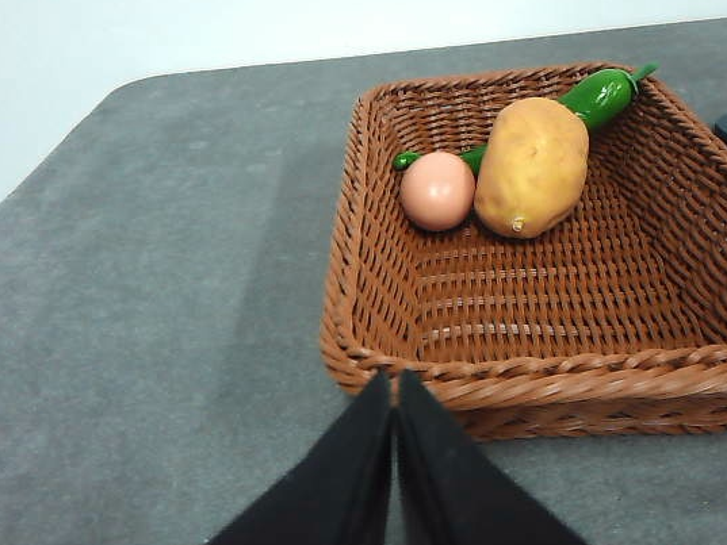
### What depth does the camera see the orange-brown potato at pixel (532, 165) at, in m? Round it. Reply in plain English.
In camera coordinates, the orange-brown potato at pixel (532, 165) has a depth of 0.31 m.

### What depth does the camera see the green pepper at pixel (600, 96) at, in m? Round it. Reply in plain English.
In camera coordinates, the green pepper at pixel (600, 96) has a depth of 0.39 m.

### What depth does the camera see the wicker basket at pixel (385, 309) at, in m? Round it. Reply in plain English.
In camera coordinates, the wicker basket at pixel (385, 309) has a depth of 0.27 m.

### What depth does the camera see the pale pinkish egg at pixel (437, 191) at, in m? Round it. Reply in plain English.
In camera coordinates, the pale pinkish egg at pixel (437, 191) has a depth of 0.34 m.

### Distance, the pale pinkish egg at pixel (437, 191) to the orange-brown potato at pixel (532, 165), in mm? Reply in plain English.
Going straight from the pale pinkish egg at pixel (437, 191) to the orange-brown potato at pixel (532, 165) covers 54 mm.

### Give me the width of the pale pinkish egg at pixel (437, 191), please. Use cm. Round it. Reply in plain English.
The physical width of the pale pinkish egg at pixel (437, 191) comes out to 4 cm.

